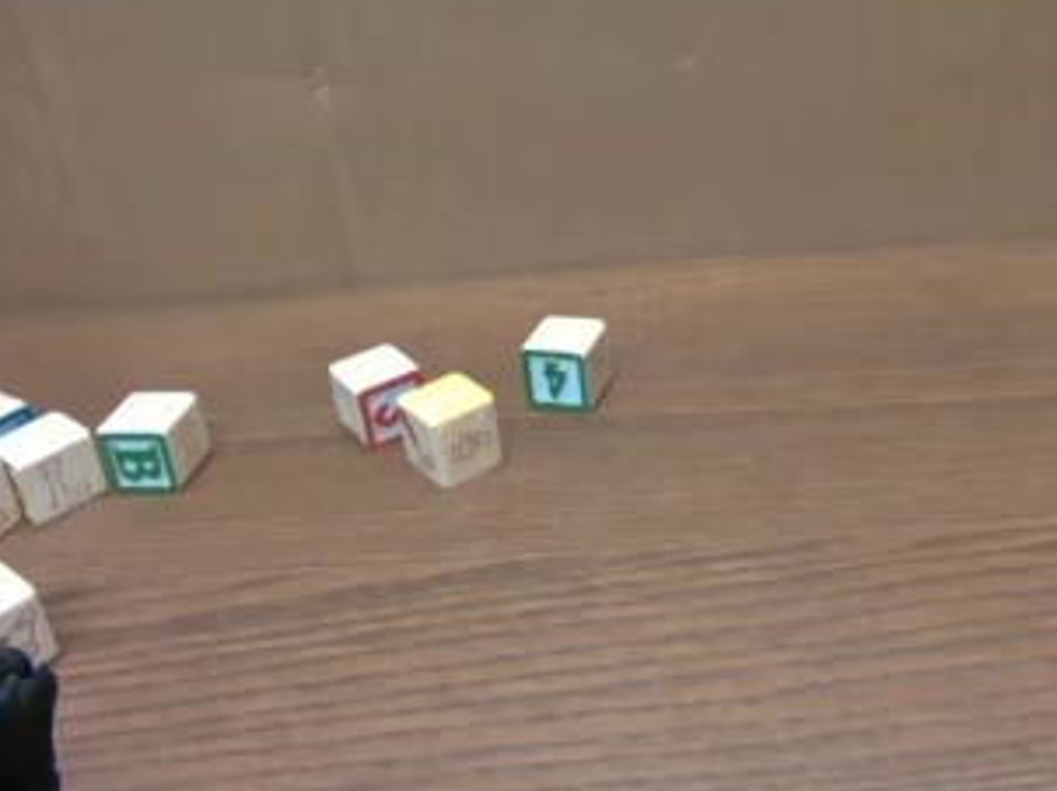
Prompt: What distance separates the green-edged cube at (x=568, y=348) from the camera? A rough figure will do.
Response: 49cm

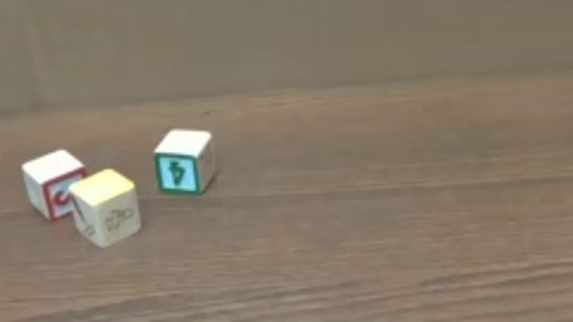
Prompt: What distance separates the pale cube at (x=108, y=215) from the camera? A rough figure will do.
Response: 45cm

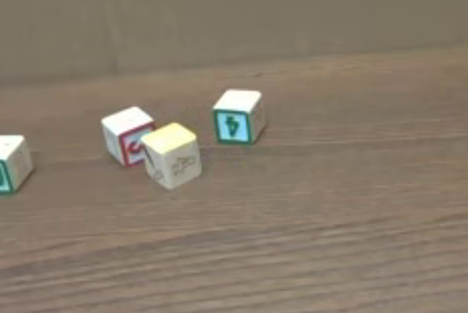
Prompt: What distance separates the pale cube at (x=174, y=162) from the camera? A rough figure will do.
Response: 45cm

